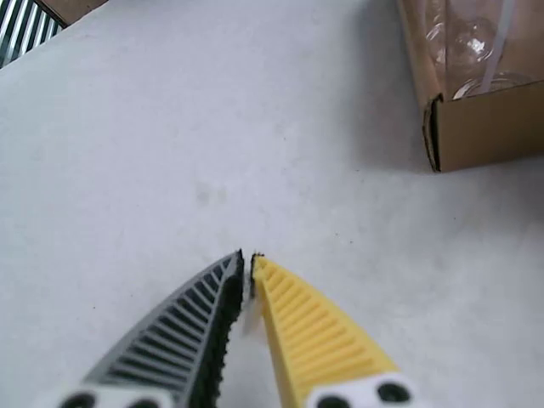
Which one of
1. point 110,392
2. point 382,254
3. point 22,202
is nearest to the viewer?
point 110,392

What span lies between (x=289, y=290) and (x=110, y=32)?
36.7 cm

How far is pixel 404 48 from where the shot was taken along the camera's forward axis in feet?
0.716

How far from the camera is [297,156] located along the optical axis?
0.214 metres

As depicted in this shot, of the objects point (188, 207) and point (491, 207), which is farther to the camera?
point (188, 207)

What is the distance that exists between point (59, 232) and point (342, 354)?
0.804 feet

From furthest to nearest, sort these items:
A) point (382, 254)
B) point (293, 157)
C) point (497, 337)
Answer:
1. point (293, 157)
2. point (382, 254)
3. point (497, 337)

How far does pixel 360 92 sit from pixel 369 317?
0.408ft

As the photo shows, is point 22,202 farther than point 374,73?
Yes

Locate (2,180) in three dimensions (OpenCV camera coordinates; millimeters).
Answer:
(-238, -22, 339)

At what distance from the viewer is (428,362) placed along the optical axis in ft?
0.475

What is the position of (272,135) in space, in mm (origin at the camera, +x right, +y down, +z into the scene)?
(0, -42, 229)

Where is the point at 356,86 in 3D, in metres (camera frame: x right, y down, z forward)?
(0.048, -0.068, 0.220)

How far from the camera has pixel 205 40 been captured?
0.998ft

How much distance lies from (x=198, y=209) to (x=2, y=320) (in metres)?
0.158

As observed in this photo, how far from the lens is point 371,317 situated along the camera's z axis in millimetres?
160

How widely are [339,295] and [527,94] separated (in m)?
0.104

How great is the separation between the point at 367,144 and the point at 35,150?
0.292 metres

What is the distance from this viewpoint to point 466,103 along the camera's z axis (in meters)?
0.135

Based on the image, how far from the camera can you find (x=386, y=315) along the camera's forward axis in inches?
6.22

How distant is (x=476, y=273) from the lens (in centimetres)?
15.2

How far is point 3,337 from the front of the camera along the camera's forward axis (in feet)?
0.814

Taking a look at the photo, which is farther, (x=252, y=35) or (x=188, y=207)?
(x=252, y=35)
